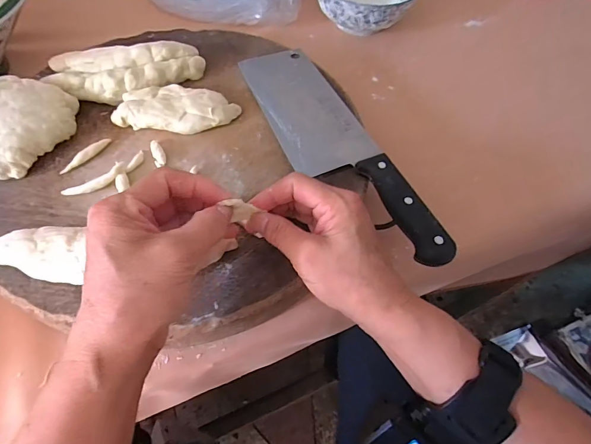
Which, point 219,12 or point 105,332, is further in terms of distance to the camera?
point 219,12

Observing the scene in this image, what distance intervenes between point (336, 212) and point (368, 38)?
0.389 m

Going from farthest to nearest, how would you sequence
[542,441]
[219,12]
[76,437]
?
[219,12], [542,441], [76,437]

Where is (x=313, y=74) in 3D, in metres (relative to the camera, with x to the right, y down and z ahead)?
(0.020, -0.159, 0.412)

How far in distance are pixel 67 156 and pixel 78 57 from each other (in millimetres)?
120

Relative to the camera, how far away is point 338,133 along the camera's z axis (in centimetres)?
36.2

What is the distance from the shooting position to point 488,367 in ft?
0.772

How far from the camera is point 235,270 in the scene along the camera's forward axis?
0.293 m

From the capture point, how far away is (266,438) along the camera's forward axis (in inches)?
34.81

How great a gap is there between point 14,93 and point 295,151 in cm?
25.2

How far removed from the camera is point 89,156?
0.342m

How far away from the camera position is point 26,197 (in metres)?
0.321

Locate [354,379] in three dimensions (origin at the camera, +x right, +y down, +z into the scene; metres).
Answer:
(0.068, 0.181, 0.440)

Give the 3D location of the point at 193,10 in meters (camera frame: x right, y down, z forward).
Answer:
(-0.134, -0.277, 0.501)

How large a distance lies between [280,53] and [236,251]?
0.841ft

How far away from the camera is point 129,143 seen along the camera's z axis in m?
0.355

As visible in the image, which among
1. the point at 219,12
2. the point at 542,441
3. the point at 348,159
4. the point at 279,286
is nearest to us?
the point at 542,441

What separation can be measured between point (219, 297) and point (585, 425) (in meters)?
0.247

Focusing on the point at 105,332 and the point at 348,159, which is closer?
the point at 105,332

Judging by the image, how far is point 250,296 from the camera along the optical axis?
0.280 m

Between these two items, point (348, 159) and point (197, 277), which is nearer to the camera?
point (197, 277)

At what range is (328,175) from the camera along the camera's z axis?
1.133 feet

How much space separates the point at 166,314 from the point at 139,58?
0.963ft
